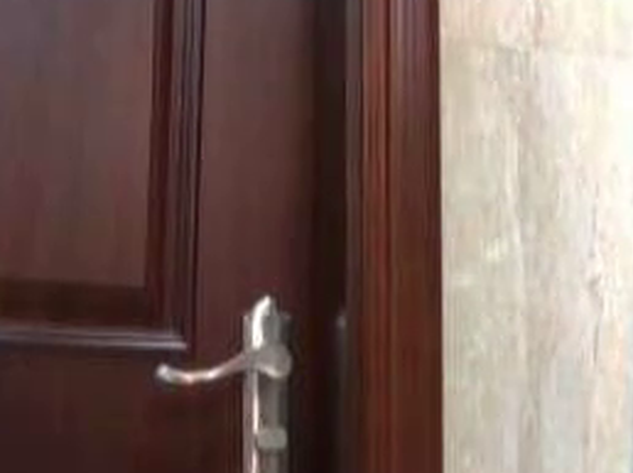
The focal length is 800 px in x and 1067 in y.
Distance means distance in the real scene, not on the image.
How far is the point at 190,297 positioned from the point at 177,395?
6.8 cm

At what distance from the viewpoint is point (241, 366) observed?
2.297 feet

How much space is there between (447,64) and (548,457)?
0.863ft

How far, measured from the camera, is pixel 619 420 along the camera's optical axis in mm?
698

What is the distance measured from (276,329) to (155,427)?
12.7 cm

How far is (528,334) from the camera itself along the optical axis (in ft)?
2.26

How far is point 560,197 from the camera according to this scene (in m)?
0.72

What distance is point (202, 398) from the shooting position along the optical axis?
0.70 meters

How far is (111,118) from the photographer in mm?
716

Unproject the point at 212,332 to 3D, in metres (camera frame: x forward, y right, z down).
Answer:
(0.711, -0.094, 0.065)

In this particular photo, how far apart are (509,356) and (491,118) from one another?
0.15 m

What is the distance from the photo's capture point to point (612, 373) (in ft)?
2.31

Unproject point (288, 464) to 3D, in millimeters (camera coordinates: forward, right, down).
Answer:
(704, -25, 153)

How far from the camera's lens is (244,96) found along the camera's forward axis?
2.469 ft

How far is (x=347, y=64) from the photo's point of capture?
0.70 m

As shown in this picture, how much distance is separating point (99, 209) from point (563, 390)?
418 millimetres

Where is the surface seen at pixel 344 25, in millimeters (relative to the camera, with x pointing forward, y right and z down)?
(711, 24, -140)
